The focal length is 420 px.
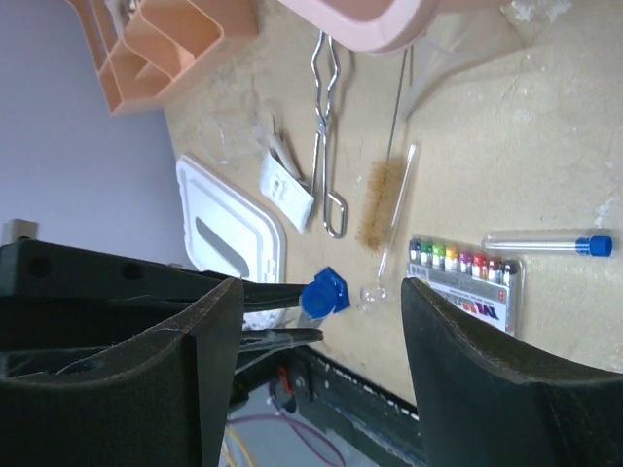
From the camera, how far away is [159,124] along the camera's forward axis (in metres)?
0.788

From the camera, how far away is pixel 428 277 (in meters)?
0.354

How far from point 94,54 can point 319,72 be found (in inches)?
17.27

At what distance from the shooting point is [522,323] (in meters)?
0.310

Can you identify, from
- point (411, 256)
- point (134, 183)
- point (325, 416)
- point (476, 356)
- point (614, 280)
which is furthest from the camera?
point (134, 183)

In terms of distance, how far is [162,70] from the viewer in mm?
562

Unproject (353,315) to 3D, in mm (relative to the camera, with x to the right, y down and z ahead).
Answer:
(48, 93, 475)

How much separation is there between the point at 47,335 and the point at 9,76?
658 mm

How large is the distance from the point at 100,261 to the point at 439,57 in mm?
259

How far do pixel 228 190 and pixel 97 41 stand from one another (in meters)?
0.314

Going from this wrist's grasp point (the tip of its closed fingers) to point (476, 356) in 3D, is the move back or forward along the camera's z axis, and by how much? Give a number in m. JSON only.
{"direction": "back", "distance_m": 0.073}

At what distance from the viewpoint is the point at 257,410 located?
2.508ft

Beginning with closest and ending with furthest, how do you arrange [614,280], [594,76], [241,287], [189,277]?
[241,287], [189,277], [594,76], [614,280]

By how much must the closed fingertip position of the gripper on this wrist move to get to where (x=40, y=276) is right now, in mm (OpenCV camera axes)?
(-103, -2, 8)

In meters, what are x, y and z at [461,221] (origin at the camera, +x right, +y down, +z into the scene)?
(0.118, -0.009, 0.326)

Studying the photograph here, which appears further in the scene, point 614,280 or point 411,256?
point 411,256

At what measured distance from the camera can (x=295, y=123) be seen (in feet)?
1.495

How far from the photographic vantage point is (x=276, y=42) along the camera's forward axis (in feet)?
1.441

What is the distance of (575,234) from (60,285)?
0.282 meters

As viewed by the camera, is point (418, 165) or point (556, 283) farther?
point (418, 165)

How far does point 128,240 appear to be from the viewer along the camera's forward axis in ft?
2.567

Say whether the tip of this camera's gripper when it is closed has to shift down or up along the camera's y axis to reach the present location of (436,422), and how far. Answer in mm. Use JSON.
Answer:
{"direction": "down", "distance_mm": 27}

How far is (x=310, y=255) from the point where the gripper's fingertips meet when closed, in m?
0.359

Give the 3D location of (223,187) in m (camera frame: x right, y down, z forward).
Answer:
(-0.126, -0.066, 0.616)

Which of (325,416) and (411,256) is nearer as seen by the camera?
(411,256)

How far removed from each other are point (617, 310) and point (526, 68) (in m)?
0.162

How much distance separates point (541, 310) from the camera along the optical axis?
29.5cm
